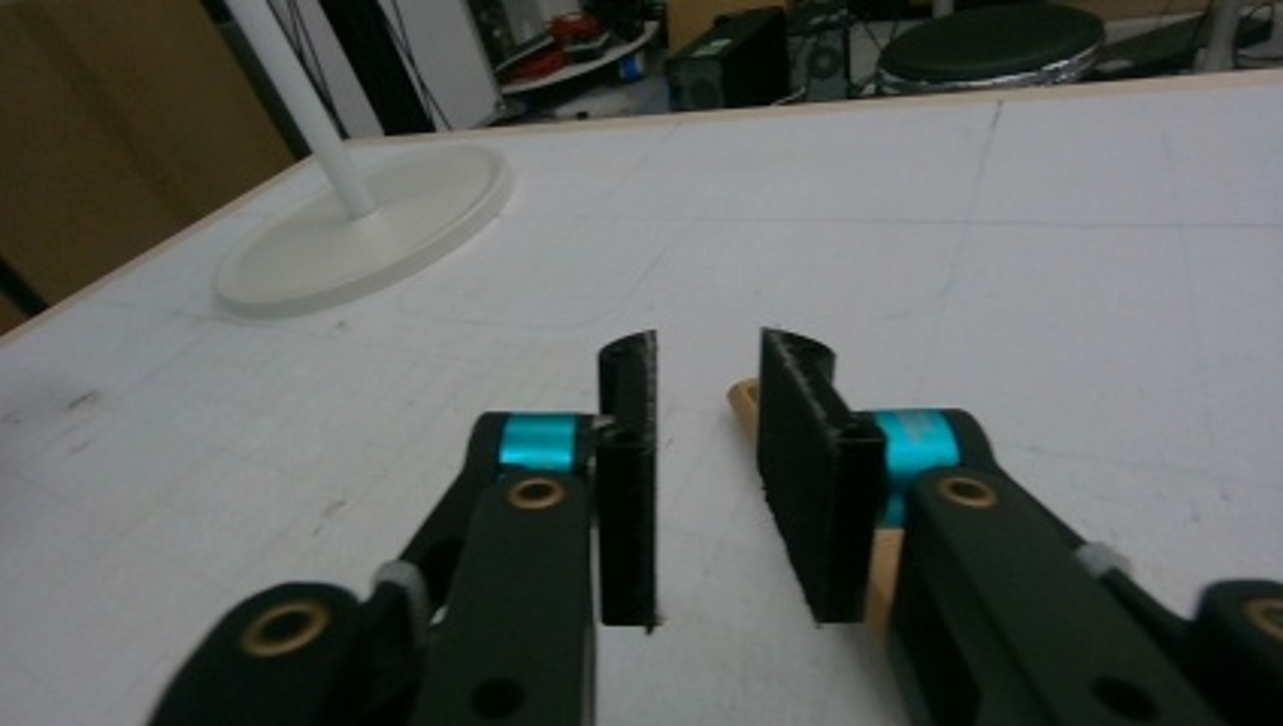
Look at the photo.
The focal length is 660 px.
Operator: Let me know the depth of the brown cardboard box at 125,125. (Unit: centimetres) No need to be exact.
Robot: 157 cm
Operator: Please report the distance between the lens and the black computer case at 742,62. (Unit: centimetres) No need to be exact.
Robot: 171 cm
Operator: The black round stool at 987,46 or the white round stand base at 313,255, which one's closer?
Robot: the white round stand base
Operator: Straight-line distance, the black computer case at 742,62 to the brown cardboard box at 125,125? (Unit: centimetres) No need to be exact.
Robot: 153 cm
